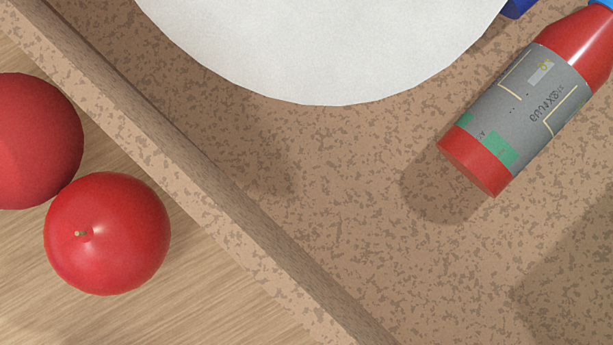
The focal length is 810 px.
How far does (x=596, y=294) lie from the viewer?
465 millimetres

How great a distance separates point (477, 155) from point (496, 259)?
0.243 feet

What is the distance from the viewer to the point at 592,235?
468 mm

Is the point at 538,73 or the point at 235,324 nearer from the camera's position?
the point at 538,73

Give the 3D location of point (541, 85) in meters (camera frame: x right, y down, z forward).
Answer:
(0.126, -0.047, 0.433)

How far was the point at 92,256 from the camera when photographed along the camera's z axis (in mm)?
442

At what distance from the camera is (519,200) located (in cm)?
47.5

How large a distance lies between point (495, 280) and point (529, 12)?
0.527ft

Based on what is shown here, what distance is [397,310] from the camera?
480 mm

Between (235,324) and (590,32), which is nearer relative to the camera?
(590,32)

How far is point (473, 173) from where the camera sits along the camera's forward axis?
17.14 inches

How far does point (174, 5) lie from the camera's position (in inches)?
17.32

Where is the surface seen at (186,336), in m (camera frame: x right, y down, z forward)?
(-0.074, 0.101, 0.499)

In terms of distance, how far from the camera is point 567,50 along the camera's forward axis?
1.421 feet

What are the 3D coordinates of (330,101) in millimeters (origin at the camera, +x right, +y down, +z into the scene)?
(12, -36, 414)

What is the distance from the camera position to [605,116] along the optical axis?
18.58 inches

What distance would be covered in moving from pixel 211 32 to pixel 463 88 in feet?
0.509

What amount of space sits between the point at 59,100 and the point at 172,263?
12.0cm

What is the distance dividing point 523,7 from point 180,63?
0.210m

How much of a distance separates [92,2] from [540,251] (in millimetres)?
320
